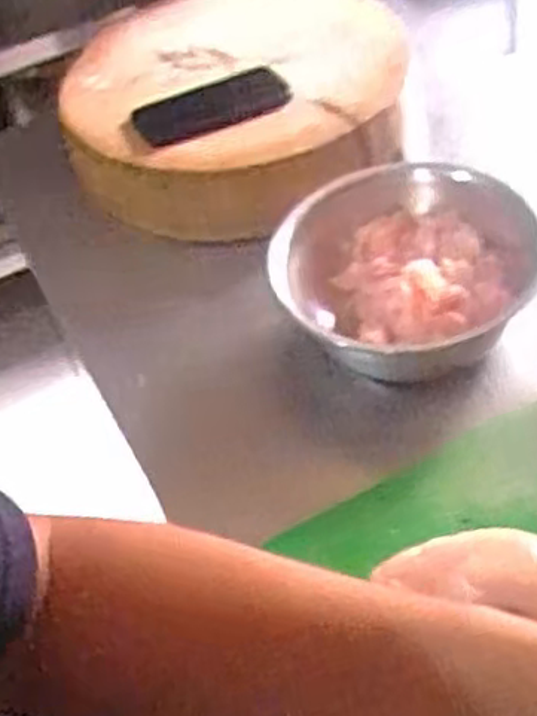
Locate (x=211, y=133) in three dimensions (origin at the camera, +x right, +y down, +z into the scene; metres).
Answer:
(-0.056, -0.230, 0.961)

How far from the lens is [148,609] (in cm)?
36.7

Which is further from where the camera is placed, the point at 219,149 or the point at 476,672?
the point at 219,149

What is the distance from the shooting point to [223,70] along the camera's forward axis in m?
1.002

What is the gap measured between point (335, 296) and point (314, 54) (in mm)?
307

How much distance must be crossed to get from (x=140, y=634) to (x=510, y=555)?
0.340 metres

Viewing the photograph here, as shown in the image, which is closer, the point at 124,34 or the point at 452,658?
the point at 452,658

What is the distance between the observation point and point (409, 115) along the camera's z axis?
1057 mm

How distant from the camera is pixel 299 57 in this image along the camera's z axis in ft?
3.313

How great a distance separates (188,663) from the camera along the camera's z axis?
1.191ft

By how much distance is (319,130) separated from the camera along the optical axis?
3.035 feet

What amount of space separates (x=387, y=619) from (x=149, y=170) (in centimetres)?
65.5

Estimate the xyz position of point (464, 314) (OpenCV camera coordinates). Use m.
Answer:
(0.169, -0.037, 0.777)

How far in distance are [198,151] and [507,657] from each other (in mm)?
701

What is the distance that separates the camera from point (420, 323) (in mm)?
801

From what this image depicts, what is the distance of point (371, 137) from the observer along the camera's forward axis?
918mm

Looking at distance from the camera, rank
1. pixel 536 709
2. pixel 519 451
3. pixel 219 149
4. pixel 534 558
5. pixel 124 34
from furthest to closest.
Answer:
pixel 124 34, pixel 219 149, pixel 519 451, pixel 534 558, pixel 536 709

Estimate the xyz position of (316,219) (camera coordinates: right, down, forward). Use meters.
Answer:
(0.046, -0.131, 0.872)

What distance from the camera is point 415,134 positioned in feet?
3.510

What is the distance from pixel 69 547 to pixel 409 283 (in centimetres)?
49.0

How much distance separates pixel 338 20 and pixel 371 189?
29.4cm

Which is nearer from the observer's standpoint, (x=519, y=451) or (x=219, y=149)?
(x=519, y=451)

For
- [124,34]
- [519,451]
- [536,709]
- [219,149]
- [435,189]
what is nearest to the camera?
[536,709]
